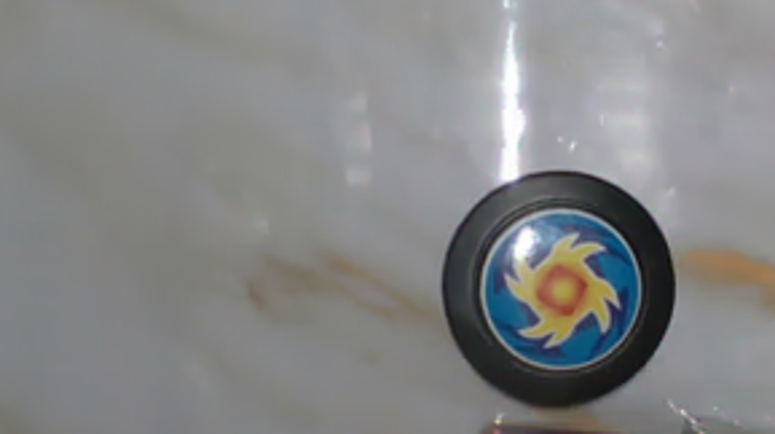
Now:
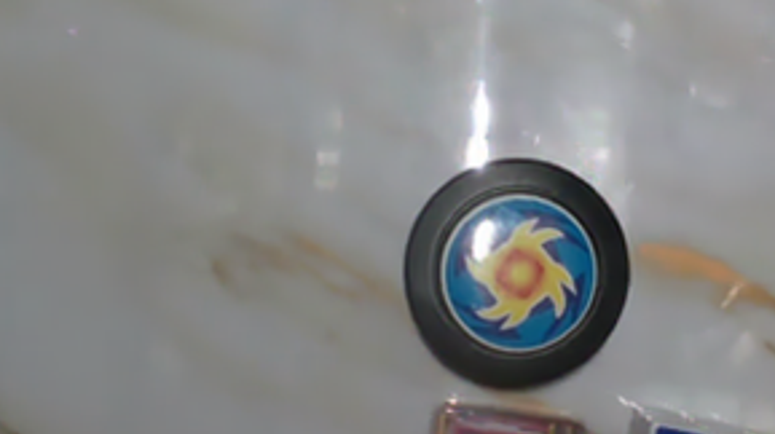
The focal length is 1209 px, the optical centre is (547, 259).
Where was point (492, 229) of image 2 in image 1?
[531, 245]
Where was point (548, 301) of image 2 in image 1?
[592, 317]
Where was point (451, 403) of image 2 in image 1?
[497, 423]
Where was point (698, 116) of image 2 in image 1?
[739, 115]
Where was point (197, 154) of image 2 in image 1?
[225, 177]
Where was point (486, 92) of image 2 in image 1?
[518, 99]
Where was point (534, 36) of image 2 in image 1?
[566, 39]
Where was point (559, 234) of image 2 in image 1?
[600, 248]
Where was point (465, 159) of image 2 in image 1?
[499, 171]
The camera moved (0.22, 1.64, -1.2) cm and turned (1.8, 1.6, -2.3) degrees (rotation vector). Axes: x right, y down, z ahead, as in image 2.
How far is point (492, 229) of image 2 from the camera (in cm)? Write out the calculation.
Same point in image 1: (531, 245)
Lens distortion: small
Corrected for the turn = (531, 245) rotated by (-1.8, -1.6, 2.3) degrees = (497, 282)
Disparity in y = 282 − 229 = 53 px
Pixels from centre = 282 − 259 = 23 px
Depth = (focal length × move down − pixels from centre × move ahead) / disparity = (1209 × 1.64 − 23 × (-1.2)) / 53 = (1982.76 − (-27.6)) / 53 = 2010.36 / 53 = 37.9 cm
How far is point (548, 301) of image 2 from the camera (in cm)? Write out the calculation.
Same point in image 1: (592, 317)
Lens distortion: small
Corrected for the turn = (592, 317) rotated by (-1.8, -1.6, 2.3) degrees = (555, 356)
Disparity in y = 356 − 301 = 55 px
Pixels from centre = 356 − 259 = 97 px
Depth = (focal length × move down − pixels from centre × move ahead) / disparity = (1209 × 1.64 − 97 × (-1.2)) / 55 = (1982.76 − (-116.4)) / 55 = 2099.16 / 55 = 38.2 cm
